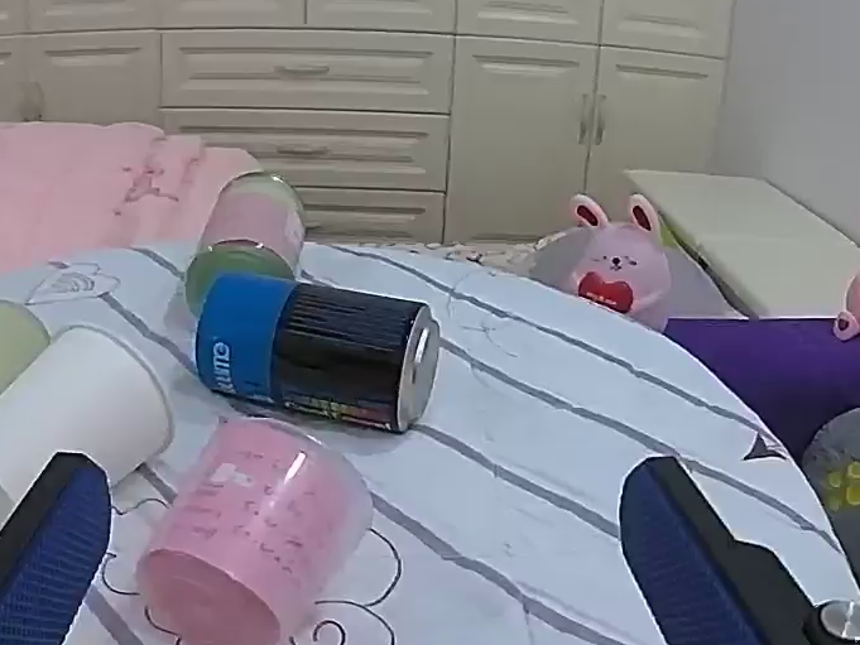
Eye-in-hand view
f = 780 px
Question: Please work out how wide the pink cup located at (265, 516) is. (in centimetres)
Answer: 5.9

